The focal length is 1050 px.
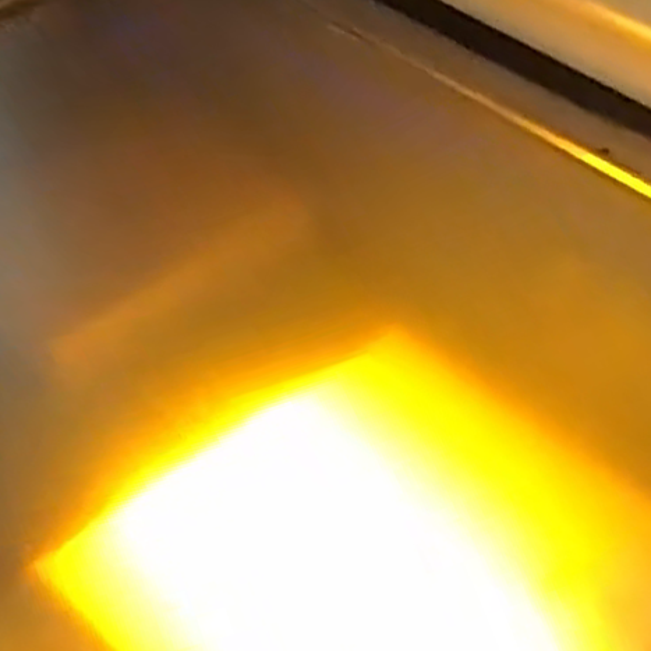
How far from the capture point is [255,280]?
4.404 feet

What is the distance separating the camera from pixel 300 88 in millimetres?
1163

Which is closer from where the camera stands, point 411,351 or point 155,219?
point 411,351

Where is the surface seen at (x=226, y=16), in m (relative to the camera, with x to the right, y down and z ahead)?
(-0.107, -0.339, 1.150)

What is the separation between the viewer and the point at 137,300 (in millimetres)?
1397

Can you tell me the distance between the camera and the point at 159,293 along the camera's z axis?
139.2 centimetres

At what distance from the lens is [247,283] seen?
4.424ft

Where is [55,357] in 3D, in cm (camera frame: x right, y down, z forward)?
(-35.0, 4.0, 141.0)

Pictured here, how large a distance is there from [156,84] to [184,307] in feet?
0.97

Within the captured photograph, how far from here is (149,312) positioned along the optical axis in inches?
54.51

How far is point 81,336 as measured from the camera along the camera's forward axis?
1407 millimetres

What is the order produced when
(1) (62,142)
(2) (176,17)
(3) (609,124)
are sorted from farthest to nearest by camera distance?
1. (1) (62,142)
2. (2) (176,17)
3. (3) (609,124)

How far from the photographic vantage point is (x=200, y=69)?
1.20 meters

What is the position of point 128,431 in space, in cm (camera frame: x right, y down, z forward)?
(-25.4, 13.7, 140.8)

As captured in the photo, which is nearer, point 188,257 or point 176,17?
point 176,17

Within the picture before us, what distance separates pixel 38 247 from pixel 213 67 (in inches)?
14.35

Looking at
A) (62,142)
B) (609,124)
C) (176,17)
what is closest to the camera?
(609,124)

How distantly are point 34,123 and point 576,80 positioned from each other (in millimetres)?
663

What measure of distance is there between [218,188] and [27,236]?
0.858 feet

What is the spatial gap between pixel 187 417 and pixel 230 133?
381mm

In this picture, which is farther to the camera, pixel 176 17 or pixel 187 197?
pixel 187 197

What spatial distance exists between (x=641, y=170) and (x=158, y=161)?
2.029ft

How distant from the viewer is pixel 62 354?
1.42 metres
